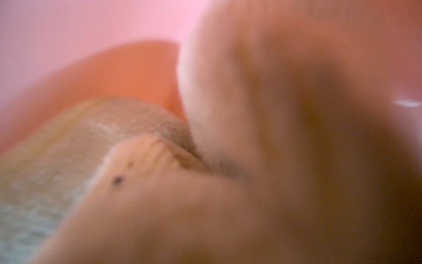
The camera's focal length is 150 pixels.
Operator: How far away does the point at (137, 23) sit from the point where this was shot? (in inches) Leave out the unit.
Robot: 2.8
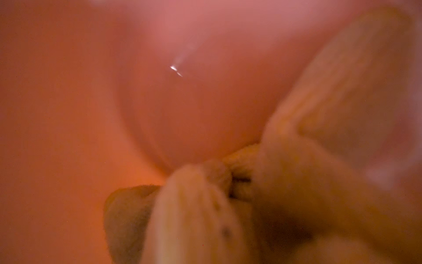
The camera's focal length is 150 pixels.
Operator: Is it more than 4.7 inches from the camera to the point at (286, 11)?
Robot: No.
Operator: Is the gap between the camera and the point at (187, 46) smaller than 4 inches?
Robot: Yes.
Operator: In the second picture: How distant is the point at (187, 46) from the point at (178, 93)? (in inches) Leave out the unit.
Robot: 0.8
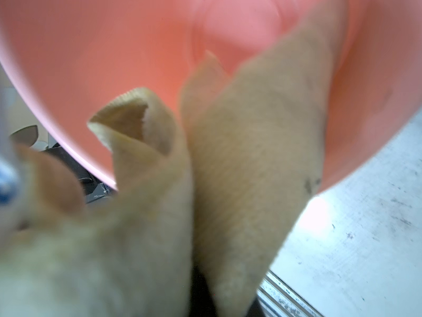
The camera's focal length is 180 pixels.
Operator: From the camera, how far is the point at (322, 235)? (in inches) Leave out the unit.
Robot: 9.8
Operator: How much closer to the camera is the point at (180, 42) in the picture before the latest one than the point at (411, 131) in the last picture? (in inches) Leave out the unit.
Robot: 4.5
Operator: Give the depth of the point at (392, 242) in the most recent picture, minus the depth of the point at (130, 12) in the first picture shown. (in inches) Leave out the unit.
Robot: 5.4
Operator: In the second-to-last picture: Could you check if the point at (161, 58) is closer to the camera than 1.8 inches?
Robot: No.
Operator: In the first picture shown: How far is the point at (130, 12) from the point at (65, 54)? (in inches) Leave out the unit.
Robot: 1.3
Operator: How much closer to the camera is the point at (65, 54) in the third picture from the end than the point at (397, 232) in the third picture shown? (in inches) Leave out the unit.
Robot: 5.5
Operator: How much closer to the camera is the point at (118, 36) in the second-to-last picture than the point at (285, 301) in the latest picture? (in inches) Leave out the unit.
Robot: 9.5
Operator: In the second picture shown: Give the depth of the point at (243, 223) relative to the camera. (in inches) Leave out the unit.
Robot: 3.0
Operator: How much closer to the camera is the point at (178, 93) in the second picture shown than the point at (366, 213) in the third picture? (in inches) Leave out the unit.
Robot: 5.5
